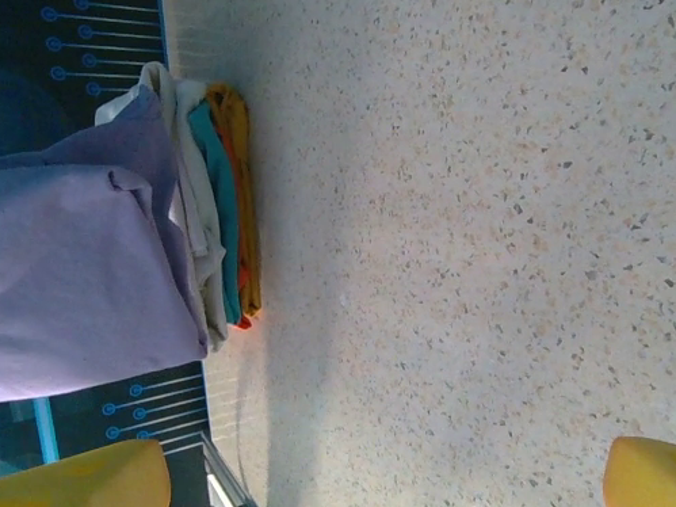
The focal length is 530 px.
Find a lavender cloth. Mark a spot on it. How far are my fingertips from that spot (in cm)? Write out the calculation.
Where the fingertips would meet: at (385, 465), depth ≈ 9.3 cm
Lavender cloth: at (67, 297), depth ≈ 35.3 cm
Ahead = object depth - fingertip depth = 35.3 - 9.3 = 26.0 cm
Right of the fingertips ≈ -20.9 cm
Down from the fingertips ≈ -1.5 cm
Straight-line distance = sqrt(ahead^2 + right^2 + down^2) = sqrt(26.0^2 + (-20.9)^2 + (-1.5)^2) = 33.4 cm
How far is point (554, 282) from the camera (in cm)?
19.5
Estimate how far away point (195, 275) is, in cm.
44.9
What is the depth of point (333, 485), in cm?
40.1
